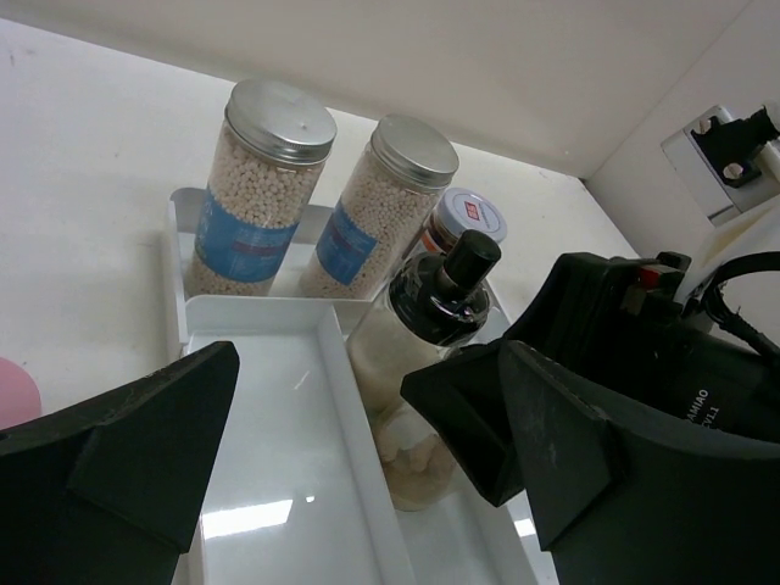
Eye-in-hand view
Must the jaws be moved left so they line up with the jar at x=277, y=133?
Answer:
Yep
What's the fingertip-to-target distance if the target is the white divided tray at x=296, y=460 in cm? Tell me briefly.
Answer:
Around 17.0cm, I'd say.
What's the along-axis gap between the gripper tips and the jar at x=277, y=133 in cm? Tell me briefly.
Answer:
Still 13.2cm.
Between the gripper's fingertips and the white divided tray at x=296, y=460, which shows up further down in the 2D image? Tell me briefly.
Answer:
The white divided tray at x=296, y=460 is further down in the 2D image.
